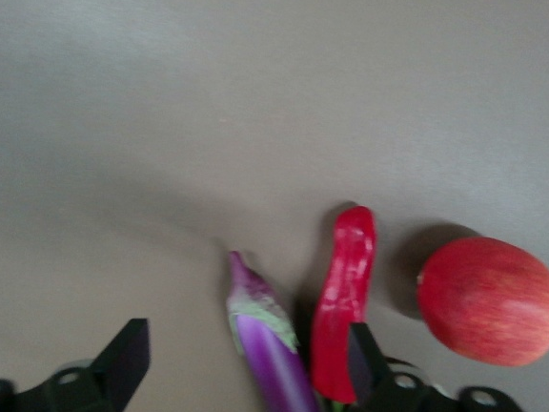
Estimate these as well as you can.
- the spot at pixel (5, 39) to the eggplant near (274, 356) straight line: 26 centimetres
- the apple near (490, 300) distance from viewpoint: 20 centimetres
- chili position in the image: (344, 289)
